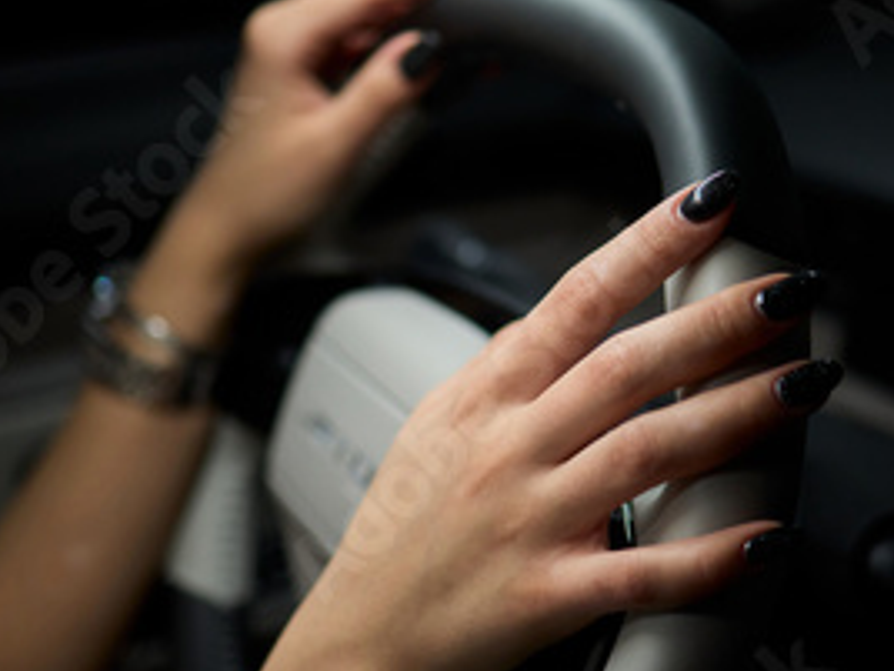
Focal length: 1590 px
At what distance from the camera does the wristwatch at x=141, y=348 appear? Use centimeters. 61.0 centimeters
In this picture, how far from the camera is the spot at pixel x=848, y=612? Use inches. 18.9 inches
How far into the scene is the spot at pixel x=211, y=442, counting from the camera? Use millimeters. 628 millimeters
